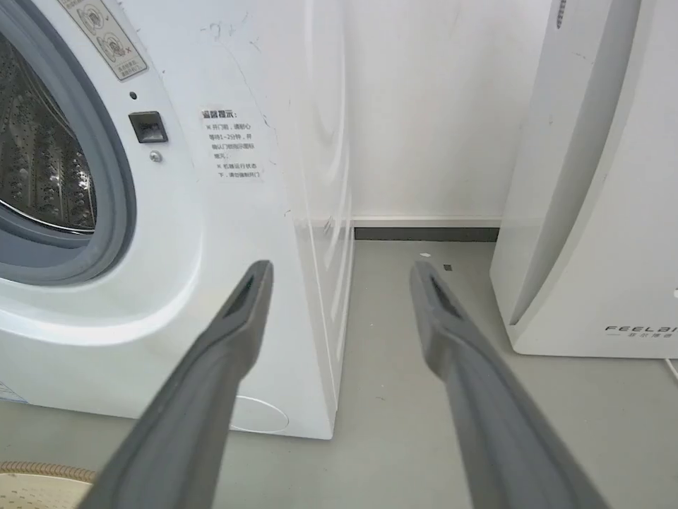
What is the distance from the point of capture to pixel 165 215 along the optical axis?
0.30m

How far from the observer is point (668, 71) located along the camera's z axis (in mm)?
306

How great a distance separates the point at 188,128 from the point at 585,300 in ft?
1.80

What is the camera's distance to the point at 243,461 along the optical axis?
1.707 feet

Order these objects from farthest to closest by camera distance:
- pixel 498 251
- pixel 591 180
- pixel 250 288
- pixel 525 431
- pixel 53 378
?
pixel 498 251 → pixel 53 378 → pixel 591 180 → pixel 250 288 → pixel 525 431

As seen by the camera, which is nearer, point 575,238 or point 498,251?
point 575,238

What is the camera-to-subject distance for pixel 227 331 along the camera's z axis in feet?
0.27

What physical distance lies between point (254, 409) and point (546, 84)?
589 mm

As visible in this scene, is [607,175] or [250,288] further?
[607,175]

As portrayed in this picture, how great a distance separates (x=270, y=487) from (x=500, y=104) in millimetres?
765

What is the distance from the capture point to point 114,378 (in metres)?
0.46

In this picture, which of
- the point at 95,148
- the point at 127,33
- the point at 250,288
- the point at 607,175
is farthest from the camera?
the point at 607,175

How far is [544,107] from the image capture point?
1.528 feet

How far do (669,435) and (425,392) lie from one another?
359 mm

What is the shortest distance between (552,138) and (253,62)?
40.9 centimetres

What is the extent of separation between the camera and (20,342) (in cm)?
43.3

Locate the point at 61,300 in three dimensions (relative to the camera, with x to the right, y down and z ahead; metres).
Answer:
(-0.329, 0.055, 0.398)

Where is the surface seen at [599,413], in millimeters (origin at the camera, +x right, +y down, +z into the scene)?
(407, 250, 534)

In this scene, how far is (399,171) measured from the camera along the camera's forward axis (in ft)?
2.56

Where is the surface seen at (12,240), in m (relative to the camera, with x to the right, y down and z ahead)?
(-0.401, -0.018, 0.406)

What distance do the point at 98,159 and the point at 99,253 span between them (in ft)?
0.35

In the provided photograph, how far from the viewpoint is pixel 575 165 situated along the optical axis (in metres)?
0.41

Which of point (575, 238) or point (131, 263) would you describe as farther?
point (575, 238)
